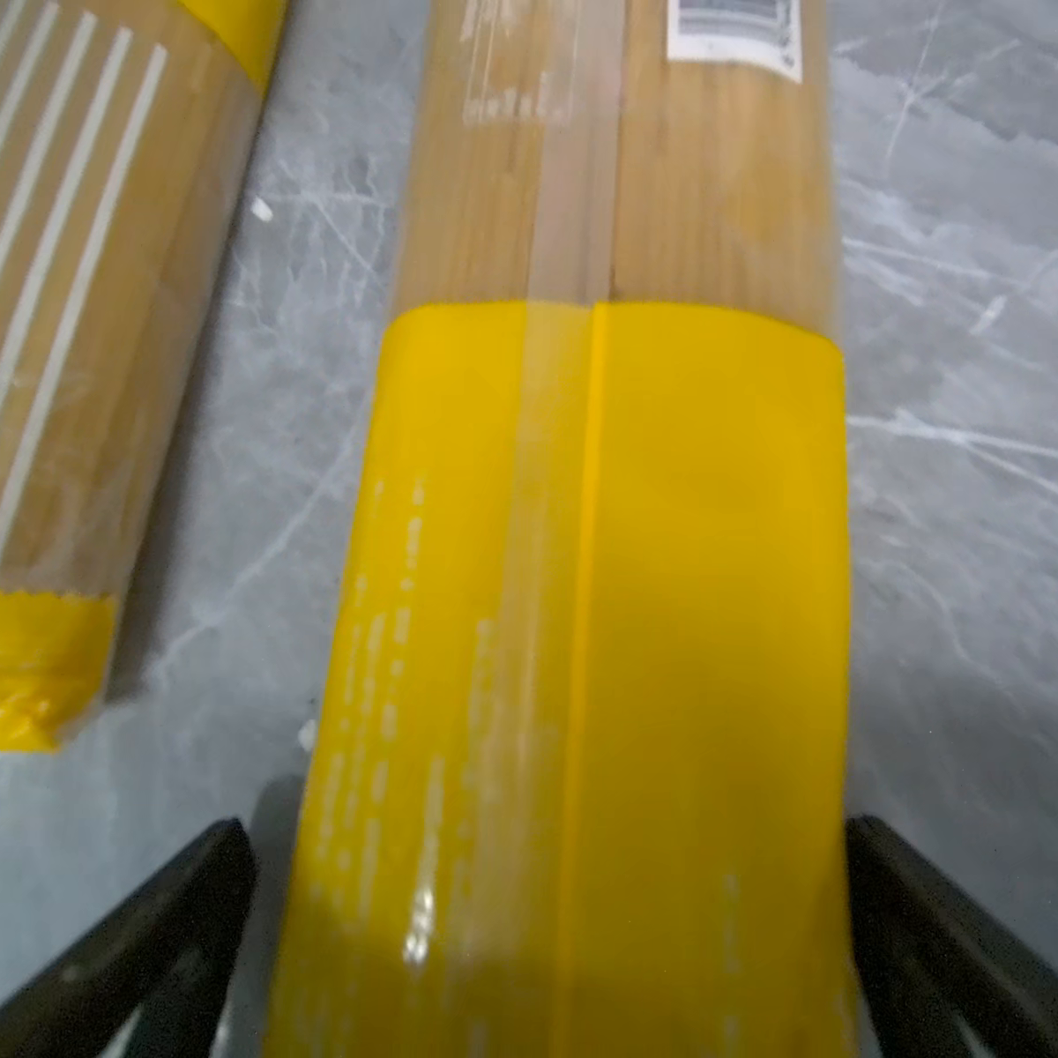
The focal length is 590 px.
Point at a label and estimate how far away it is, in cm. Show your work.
Location: (745, 41)
Opposite edges: (667, 41), (800, 41)
Apparent size = 800 - 667 = 133 px
Actual size ≈ 2.5 cm
Distance from the camera = focal length · actual size / apparent size = 590 · 2.5 / 133 = 11.1 cm
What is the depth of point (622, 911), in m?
0.07
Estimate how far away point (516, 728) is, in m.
0.07
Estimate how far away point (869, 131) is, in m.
0.14
